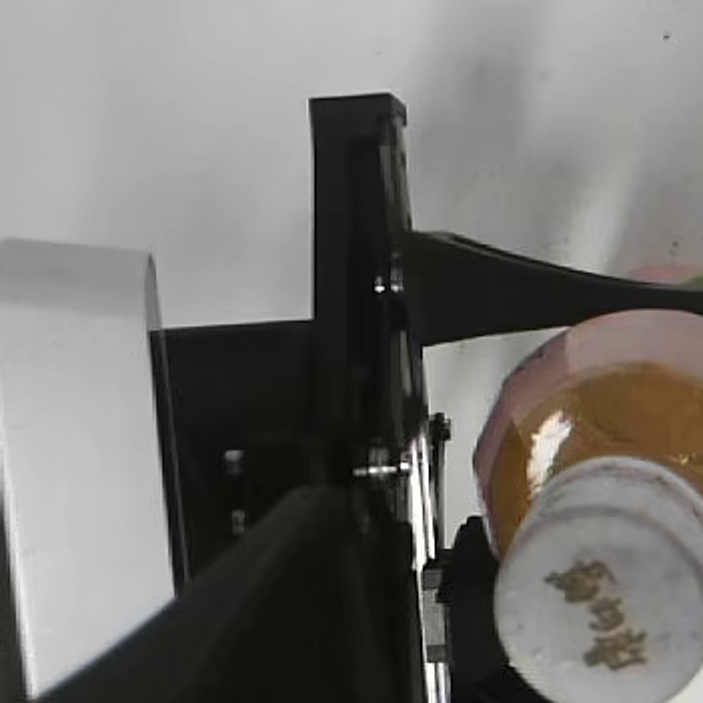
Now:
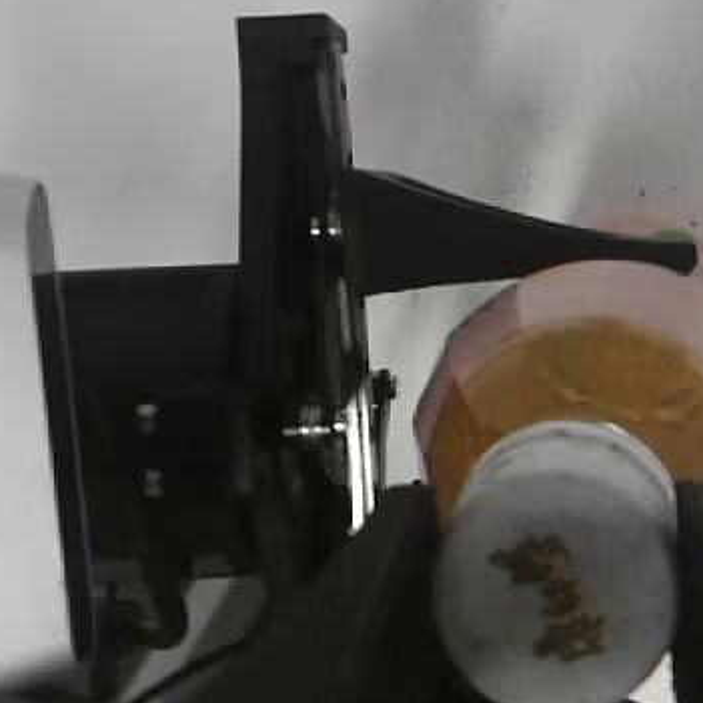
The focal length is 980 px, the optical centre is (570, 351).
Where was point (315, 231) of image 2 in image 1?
[379, 288]
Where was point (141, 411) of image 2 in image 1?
[228, 456]
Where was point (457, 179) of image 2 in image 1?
[503, 234]
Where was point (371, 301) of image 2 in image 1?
[429, 351]
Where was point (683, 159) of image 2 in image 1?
out of view
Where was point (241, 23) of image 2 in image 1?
[313, 102]
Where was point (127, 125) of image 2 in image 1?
[200, 193]
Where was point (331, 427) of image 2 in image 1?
[397, 467]
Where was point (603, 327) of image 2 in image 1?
[636, 369]
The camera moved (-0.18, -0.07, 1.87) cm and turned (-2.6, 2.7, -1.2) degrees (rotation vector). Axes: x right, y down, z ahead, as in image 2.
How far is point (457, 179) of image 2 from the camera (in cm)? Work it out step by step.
Same point in image 1: (503, 234)
Lens distortion: small
Corrected for the turn = (503, 234) rotated by (2.6, -2.7, 1.2) degrees = (459, 186)
Disparity in y = 186 - 179 = 7 px, too small to triangulate
Depth by eye: about 32.6 cm
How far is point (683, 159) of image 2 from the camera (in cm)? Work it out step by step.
Same point in image 1: out of view, so can't triangulate
Depth by eye: about 31.5 cm
